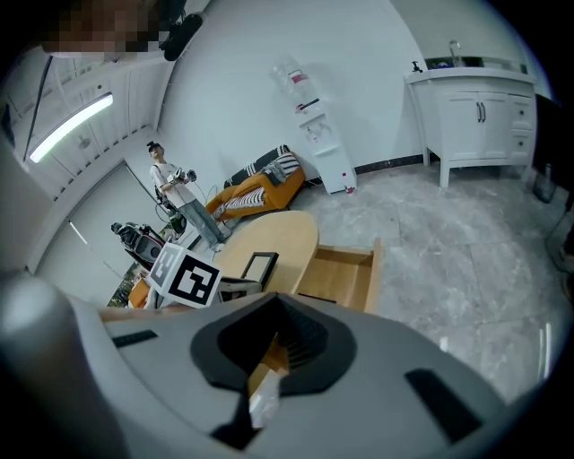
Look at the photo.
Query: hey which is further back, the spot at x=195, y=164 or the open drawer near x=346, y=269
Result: the spot at x=195, y=164
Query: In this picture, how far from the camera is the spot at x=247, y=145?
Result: 1631 millimetres
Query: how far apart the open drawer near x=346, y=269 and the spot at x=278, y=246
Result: 222 millimetres
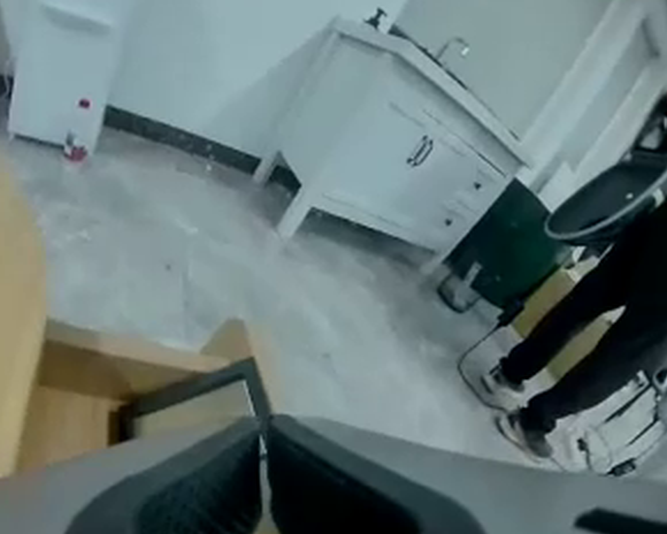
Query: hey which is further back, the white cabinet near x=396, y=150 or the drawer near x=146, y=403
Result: the white cabinet
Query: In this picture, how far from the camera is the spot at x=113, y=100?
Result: 1079 millimetres
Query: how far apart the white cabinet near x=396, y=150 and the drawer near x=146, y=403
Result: 1209 millimetres
